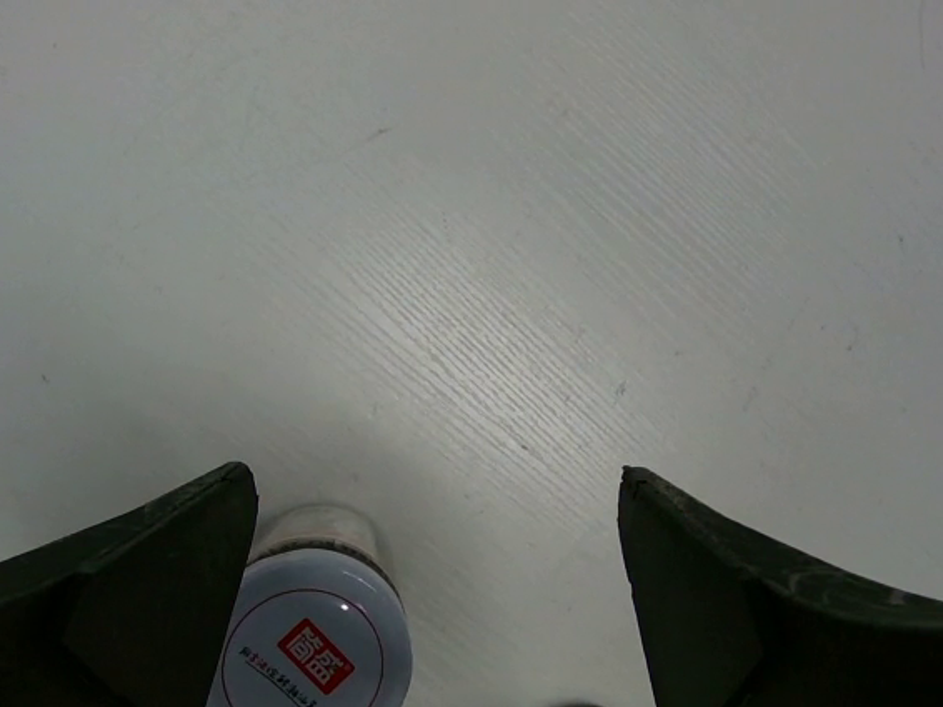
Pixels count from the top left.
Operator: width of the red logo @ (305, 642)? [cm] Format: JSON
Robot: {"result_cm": 1}
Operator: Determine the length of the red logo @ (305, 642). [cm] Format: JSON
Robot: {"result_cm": 2}
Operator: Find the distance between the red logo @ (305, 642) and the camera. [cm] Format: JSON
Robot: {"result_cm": 18}
